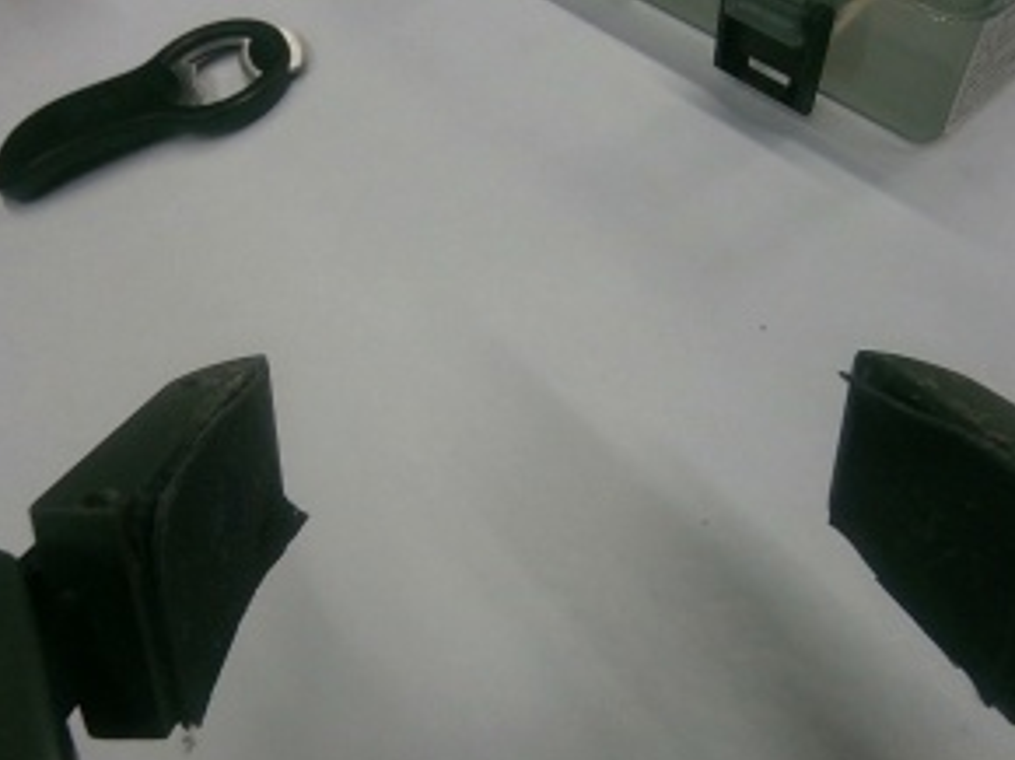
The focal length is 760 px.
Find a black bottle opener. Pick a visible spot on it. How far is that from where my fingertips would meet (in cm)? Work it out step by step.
Where the fingertips would meet: pixel (562, 460), depth ≈ 11.2 cm
Black bottle opener: pixel (166, 99), depth ≈ 21.7 cm
Ahead = object depth - fingertip depth = 21.7 - 11.2 = 10.5 cm
Right of the fingertips ≈ -10.5 cm
Down from the fingertips ≈ -9.7 cm
Straight-line distance = √(ahead² + right² + down²) = √(10.5² + (-10.5)² + (-9.7)²) = 17.7 cm
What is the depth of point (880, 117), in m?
0.168
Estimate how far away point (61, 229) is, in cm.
21.7
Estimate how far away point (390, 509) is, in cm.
15.1
